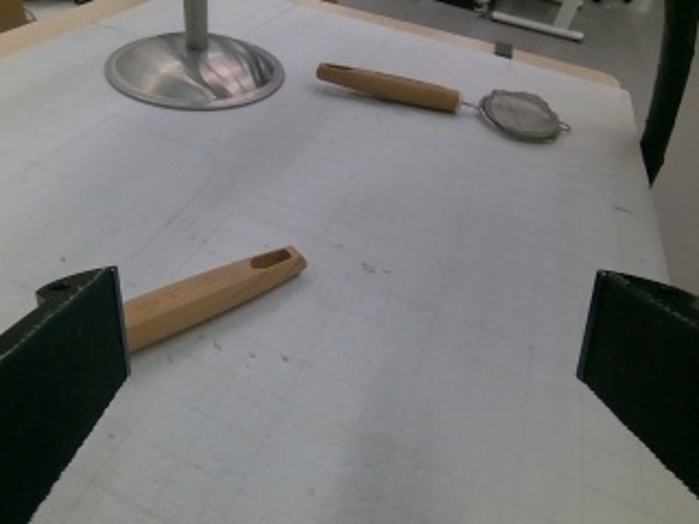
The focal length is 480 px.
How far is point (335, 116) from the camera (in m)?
0.375
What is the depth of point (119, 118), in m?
0.337
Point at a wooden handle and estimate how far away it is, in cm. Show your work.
Pixel: (171, 308)
Edge pixels: (203, 274), (220, 312)
Apparent size = sqrt((220 - 203)**2 + (312 - 274)**2) = 42 px
Actual size ~ 1.9 cm
Distance = focal length * actual size / apparent size = 480 * 1.9 / 42 = 21.7 cm
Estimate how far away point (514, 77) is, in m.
0.478
